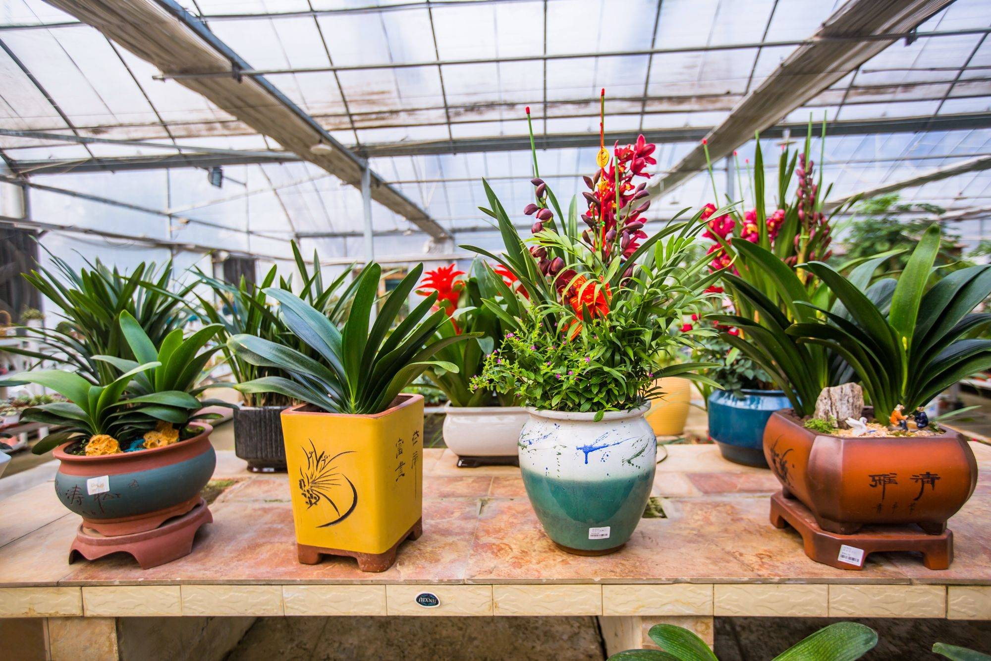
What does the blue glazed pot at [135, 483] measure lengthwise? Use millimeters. Around 270 mm, longest side.
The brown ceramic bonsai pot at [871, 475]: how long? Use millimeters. 318 mm or so.
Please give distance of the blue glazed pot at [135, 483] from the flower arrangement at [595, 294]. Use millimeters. approx 829 mm
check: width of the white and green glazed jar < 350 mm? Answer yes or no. yes
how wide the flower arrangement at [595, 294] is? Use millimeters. Just about 441 mm.
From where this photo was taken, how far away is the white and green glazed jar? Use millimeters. Estimated at 951 mm.
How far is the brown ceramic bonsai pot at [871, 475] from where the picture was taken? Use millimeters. About 912 mm.
